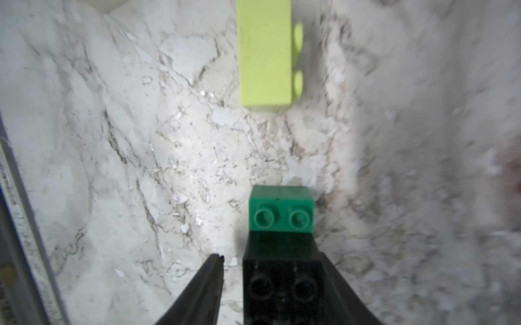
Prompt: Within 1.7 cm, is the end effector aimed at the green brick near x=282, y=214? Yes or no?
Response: No.

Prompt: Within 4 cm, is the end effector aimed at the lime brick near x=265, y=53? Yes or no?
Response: No.

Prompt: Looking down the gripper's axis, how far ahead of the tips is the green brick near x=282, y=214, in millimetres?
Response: Along the gripper's pointing direction, the green brick near x=282, y=214 lies ahead of the fingertips by 7 mm.

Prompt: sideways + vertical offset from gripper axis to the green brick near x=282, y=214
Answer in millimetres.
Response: To line the gripper up with the green brick near x=282, y=214 in its own frame, it should move 9 mm to the right and 26 mm up.

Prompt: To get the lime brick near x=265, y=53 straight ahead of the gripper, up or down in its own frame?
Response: To aim directly at the lime brick near x=265, y=53, the end effector must shift, in its own frame, up.

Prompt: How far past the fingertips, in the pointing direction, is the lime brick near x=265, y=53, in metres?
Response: The axial distance from the jaws to the lime brick near x=265, y=53 is 0.012 m.

